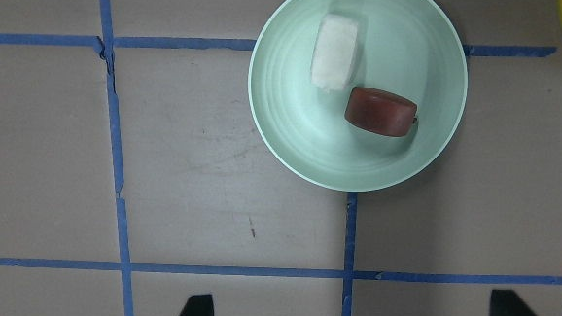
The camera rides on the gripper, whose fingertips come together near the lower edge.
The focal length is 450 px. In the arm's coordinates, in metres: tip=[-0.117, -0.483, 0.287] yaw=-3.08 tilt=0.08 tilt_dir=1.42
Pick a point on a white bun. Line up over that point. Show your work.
White bun: pixel (338, 52)
Spot straight below the gripper: (333, 146)
Error right in the image ≈ 0.006 m
Error up in the image ≈ 0.091 m
Image right, in the arm's axes = (cos(yaw), sin(yaw)) = (cos(-3.08), sin(-3.08)) = (-0.998, -0.062)
Image up, in the arm's axes = (-sin(yaw), cos(yaw)) = (0.062, -0.998)
Move = error right · image right + error up · image up = 0.006 · (-0.998, -0.062) + 0.091 · (0.062, -0.998) = (0.000, -0.091) m
New position = tip + move = (-0.117, -0.483) + (0.000, -0.091) = (-0.117, -0.574) m
Distance to move = √(0.000² + (-0.091)²) = 0.091 m
Lined up before moving (within 0.02 m)? 0.091 ≥ 0.02, so no
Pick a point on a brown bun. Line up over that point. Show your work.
Brown bun: pixel (380, 111)
Spot straight below the gripper: (333, 146)
Error right in the image ≈ 0.042 m
Error up in the image ≈ 0.037 m
Image right, in the arm's axes = (cos(yaw), sin(yaw)) = (cos(-3.08), sin(-3.08)) = (-0.998, -0.062)
Image up, in the arm's axes = (-sin(yaw), cos(yaw)) = (0.062, -0.998)
Move = error right · image right + error up · image up = 0.042 · (-0.998, -0.062) + 0.037 · (0.062, -0.998) = (-0.040, -0.040) m
New position = tip + move = (-0.117, -0.483) + (-0.040, -0.040) = (-0.157, -0.523) m
Distance to move = √((-0.040)² + (-0.040)²) = 0.057 m
Lined up before moving (within 0.02 m)? 0.057 ≥ 0.02, so no
